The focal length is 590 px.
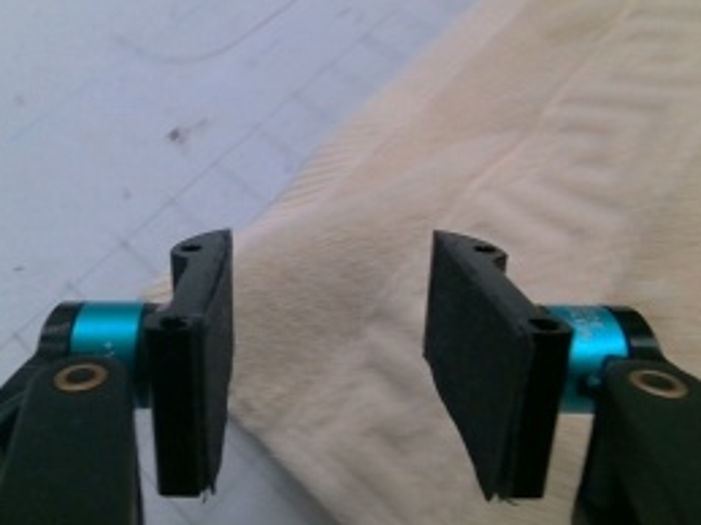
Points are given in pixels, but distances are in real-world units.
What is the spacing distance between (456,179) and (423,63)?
0.053 metres

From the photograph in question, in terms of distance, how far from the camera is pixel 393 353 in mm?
161

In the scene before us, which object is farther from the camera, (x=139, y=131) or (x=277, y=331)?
(x=139, y=131)

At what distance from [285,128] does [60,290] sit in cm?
8.8

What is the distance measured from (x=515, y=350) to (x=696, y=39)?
0.212 meters

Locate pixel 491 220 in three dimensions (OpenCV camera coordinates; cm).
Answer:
(4.1, -1.3, 18.3)

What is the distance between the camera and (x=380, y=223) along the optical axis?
17.6 cm

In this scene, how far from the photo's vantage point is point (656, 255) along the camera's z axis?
18.1cm

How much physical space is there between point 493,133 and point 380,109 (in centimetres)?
3.9

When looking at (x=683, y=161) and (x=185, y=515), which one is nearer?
(x=185, y=515)

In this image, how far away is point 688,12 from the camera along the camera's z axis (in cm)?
24.1

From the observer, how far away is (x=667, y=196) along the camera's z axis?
191 mm

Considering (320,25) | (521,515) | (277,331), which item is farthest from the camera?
(320,25)

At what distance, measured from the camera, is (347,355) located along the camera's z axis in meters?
0.160

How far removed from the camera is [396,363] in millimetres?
160

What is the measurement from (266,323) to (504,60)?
13.4 centimetres

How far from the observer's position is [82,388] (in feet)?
0.213

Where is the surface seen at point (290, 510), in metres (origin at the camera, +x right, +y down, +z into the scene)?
(-0.015, 0.060, 0.142)

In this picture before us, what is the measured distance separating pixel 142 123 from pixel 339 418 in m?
0.115

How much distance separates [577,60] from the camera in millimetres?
224

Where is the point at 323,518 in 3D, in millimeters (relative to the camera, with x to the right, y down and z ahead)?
(-7, 62, 143)

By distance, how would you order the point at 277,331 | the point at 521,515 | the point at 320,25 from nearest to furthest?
the point at 521,515
the point at 277,331
the point at 320,25
